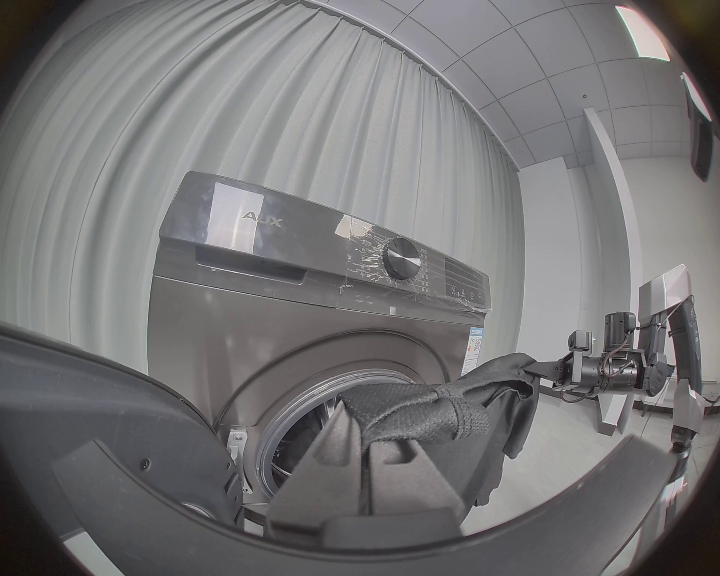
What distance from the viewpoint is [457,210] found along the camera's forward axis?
1.211 metres

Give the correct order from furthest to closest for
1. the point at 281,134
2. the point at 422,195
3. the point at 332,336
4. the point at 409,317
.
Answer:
the point at 422,195
the point at 281,134
the point at 409,317
the point at 332,336

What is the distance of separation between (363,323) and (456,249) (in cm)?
118.1

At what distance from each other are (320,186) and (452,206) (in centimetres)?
90.9

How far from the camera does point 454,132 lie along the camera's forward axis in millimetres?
1267

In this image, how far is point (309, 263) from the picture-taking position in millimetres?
208

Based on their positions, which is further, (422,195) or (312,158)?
(422,195)

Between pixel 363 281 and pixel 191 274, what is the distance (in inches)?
7.63

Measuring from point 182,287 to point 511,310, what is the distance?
2.389m

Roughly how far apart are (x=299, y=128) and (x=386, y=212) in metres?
0.579

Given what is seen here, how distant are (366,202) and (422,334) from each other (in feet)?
2.475

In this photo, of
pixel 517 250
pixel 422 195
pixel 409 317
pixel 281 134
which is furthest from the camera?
pixel 517 250

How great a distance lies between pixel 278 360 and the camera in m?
0.210

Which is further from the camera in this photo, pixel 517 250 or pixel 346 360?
pixel 517 250

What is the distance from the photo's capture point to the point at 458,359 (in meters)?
0.360

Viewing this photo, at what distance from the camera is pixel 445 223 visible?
114.7 centimetres

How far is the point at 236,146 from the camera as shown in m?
0.578

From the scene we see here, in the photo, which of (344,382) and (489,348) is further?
(489,348)

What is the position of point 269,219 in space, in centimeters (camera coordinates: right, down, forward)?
(-9.8, -7.5, 19.4)

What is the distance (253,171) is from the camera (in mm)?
622

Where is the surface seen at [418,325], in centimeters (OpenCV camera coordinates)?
(9.4, 6.0, 29.8)

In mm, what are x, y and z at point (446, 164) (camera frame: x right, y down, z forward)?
(623, -888, 1179)

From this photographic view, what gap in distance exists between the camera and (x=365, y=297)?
0.823ft
